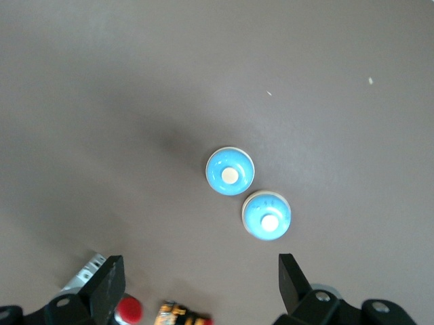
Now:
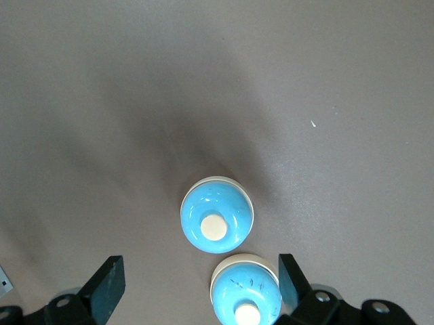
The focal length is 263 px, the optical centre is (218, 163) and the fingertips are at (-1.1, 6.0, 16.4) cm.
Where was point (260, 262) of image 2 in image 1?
[268, 191]
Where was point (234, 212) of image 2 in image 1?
[239, 162]
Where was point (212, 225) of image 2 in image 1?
[228, 174]
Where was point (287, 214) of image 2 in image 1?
[275, 156]
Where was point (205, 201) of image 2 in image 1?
[219, 163]
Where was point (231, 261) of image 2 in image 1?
[250, 197]
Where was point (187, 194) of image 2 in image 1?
[207, 165]
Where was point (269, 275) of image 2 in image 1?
[275, 196]
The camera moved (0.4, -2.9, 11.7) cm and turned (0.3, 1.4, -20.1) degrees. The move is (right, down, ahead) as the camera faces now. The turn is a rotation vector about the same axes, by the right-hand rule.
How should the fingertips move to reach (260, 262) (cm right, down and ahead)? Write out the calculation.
In image 1: (268, 191)
Lens distortion: small
Corrected for the turn = (268, 191) rotated by (-0.3, -1.4, 20.1) degrees = (249, 207)
Disparity in y = 207 - 262 = -55 px
Pixels from centre = 207 - 163 = 44 px
Depth = (focal length × move down - pixels from centre × move ahead) / disparity = (263 × (-2.9) - 44 × 11.7) / (-55) = (-762.7 - 514.8) / (-55) = -1277.5 / (-55) = 23.2 cm
Right of the camera = (x - centre x) × depth / focal length = (260 - 218) × 23.2 / 263 = 3.7 cm
Down from the camera = (y - centre y) × depth / focal length = (262 - 163) × 23.2 / 263 = 8.7 cm
From the fingertips = (right, down, depth) - fingertips = (3.7, 8.7, 23.2) - (-1.1, 6.0, 16.4) = (4.8, 2.7, 6.8) cm
Between the fingers? no
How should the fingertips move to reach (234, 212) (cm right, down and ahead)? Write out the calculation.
In image 1: (239, 162)
Lens distortion: small
Corrected for the turn = (239, 162) rotated by (-0.3, -1.4, 20.1) degrees = (232, 170)
Disparity in y = 170 - 212 = -42 px
Pixels from centre = 170 - 163 = 7 px
Depth = (focal length × move down - pixels from centre × move ahead) / disparity = (263 × (-2.9) - 7 × 11.7) / (-42) = (-762.7 - 81.9) / (-42) = -844.6 / (-42) = 20.1 cm
Right of the camera = (x - centre x) × depth / focal length = (234 - 218) × 20.1 / 263 = 1.2 cm
Down from the camera = (y - centre y) × depth / focal length = (212 - 163) × 20.1 / 263 = 3.7 cm
From the fingertips = (right, down, depth) - fingertips = (1.2, 3.7, 20.1) - (-1.1, 6.0, 16.4) = (2.3, -2.3, 3.7) cm
Between the fingers? no
